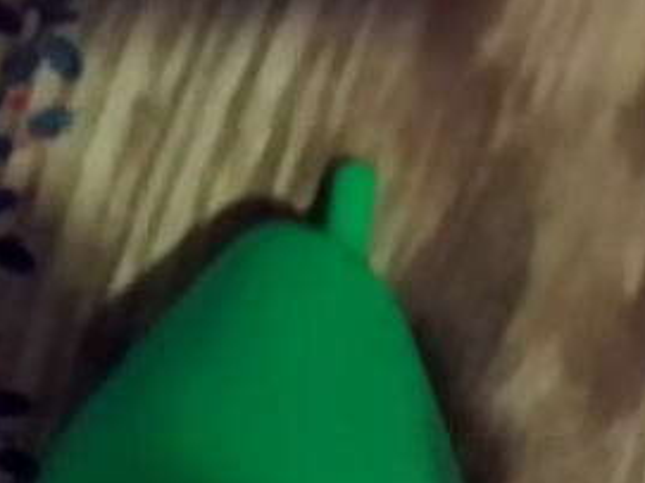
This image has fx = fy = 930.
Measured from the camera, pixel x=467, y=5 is 168 mm away.
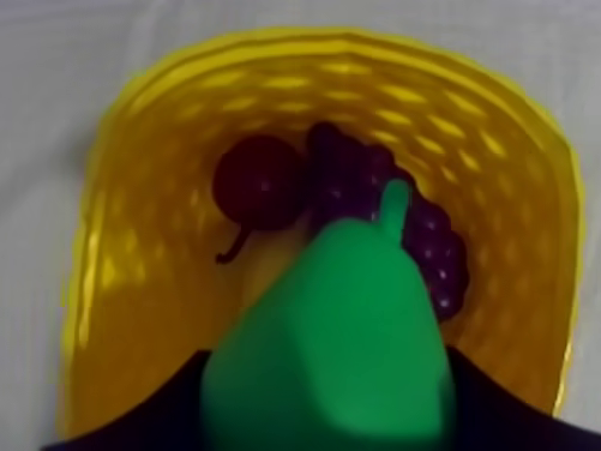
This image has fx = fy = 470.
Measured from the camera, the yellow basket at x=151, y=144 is 208 mm away.
